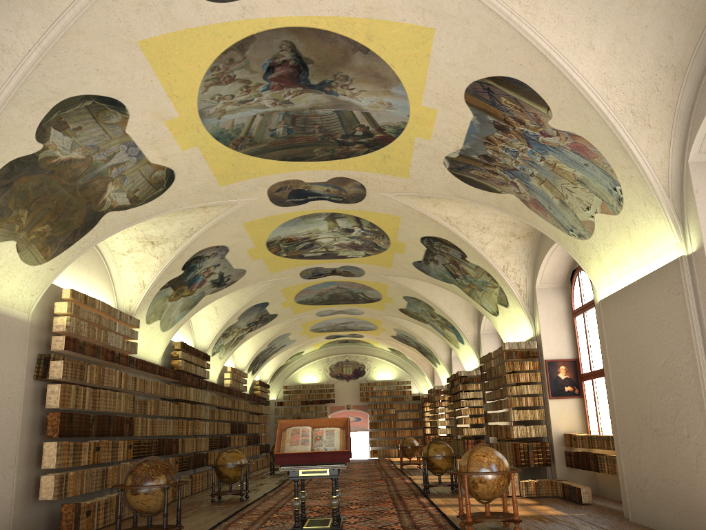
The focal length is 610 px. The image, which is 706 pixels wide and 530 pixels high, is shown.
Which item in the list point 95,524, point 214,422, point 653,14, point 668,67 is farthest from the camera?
point 214,422

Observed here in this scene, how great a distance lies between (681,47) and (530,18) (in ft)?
6.66

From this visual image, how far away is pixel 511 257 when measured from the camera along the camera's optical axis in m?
16.1

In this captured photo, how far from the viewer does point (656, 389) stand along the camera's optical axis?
967cm

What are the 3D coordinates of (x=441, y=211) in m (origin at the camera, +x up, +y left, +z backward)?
(1.64, -2.22, -15.29)

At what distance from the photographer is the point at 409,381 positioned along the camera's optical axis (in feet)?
132

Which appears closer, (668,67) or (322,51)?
(668,67)

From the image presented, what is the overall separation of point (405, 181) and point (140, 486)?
8.29m

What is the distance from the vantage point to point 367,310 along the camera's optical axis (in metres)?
29.7

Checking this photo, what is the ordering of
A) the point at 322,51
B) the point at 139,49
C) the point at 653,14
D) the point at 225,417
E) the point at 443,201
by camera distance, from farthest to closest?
the point at 225,417 > the point at 443,201 > the point at 322,51 > the point at 139,49 > the point at 653,14

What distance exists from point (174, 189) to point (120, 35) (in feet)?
16.0

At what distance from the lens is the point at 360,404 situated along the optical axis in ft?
134

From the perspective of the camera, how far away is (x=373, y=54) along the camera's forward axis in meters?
9.51

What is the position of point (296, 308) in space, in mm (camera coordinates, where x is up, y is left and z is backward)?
(-1441, 2565, -27907)

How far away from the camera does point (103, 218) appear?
12.4 meters

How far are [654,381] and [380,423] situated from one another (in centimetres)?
3114

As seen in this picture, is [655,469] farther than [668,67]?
Yes

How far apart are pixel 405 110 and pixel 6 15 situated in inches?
245

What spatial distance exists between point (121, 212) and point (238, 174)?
2.59m

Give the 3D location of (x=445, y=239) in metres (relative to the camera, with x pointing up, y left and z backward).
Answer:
(1.02, -2.53, -16.67)

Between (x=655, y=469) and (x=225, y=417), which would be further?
(x=225, y=417)

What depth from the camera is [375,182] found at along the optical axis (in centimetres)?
1435

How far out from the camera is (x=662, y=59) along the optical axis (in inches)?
321
